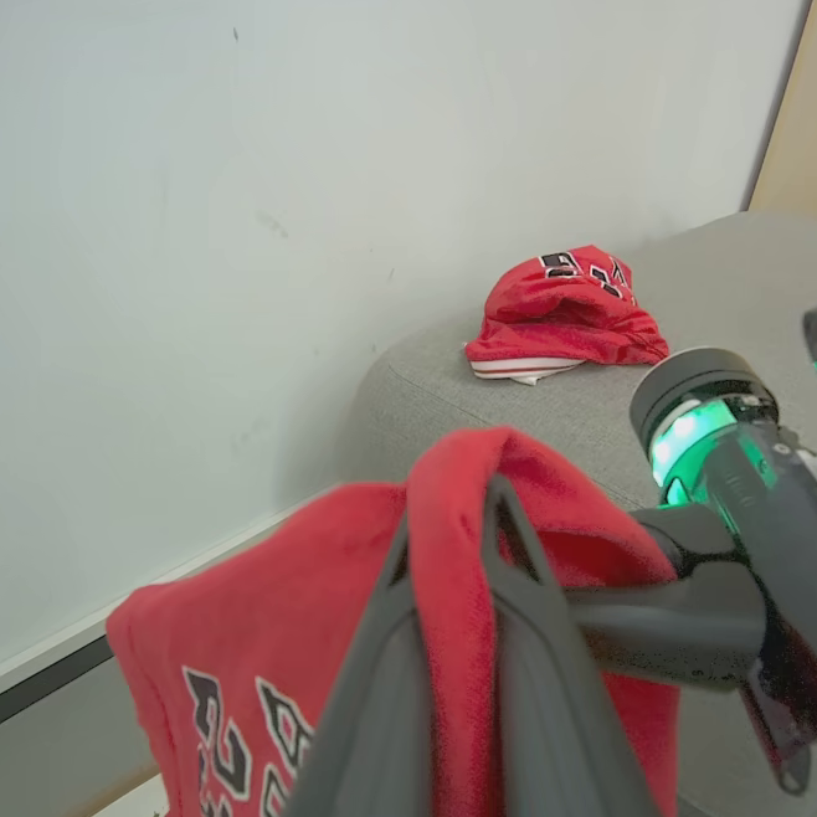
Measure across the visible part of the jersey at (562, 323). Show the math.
Real size ≈ 11.3 cm
Edge pixels: (551, 254), (570, 369)
Size in the image = √((570 - 551)² + (369 - 254)²) = 117 px
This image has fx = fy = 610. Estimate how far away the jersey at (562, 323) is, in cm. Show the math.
Distance from the camera = focal length × real size / size in the image = 610 × 11.3 / 117 = 58.9 cm
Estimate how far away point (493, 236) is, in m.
0.888
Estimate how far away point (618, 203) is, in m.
1.119
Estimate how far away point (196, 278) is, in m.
0.581
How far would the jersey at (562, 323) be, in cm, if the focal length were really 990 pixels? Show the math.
Distance from the camera = focal length × real size / size in the image = 990 × 11.3 / 117 = 95.6 cm
